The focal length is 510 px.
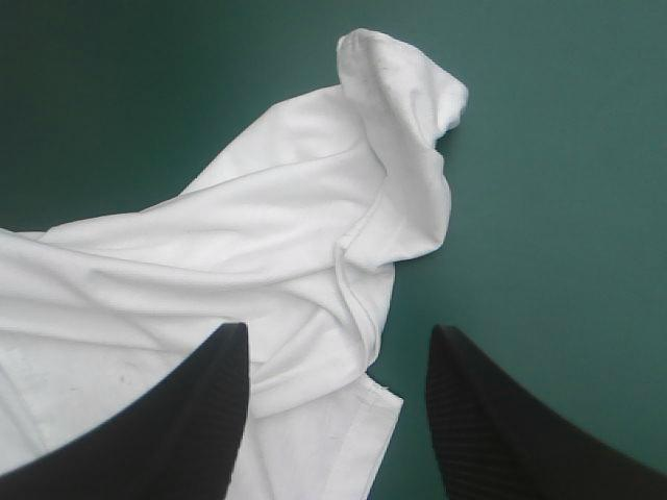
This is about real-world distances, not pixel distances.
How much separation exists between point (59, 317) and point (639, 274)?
383 mm

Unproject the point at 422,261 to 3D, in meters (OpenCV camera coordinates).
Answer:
(0.059, 0.024, 0.336)

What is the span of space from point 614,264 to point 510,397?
272 mm

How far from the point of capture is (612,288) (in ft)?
1.04

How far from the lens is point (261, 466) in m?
0.33

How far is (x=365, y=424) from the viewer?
0.33m

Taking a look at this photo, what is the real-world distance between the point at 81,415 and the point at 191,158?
19.1cm

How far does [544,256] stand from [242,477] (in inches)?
9.42

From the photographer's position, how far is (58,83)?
15.31 inches

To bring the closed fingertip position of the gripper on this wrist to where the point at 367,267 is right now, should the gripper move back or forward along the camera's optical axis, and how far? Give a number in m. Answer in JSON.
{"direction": "forward", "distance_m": 0.208}

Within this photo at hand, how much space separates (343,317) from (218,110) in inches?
6.71

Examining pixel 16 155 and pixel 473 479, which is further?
pixel 16 155

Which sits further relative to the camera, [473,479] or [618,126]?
[618,126]

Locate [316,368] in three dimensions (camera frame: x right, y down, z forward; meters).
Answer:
(-0.010, 0.092, 0.333)

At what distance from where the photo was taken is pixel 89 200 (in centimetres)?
37.5

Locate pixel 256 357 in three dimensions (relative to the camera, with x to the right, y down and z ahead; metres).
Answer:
(-0.050, 0.088, 0.342)

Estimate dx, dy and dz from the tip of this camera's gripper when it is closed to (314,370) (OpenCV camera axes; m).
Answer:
(-0.013, 0.061, 0.211)

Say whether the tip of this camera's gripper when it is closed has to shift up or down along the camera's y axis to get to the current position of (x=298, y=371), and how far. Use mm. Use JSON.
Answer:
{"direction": "down", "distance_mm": 63}

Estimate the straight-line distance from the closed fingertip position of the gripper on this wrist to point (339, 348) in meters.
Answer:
0.21

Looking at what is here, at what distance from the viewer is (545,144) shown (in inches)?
13.06

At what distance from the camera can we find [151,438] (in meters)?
0.07

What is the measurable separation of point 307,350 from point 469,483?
0.25 m

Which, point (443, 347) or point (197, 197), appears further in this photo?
point (197, 197)

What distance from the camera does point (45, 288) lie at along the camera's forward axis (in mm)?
370

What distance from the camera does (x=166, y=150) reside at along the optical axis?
37.0 centimetres
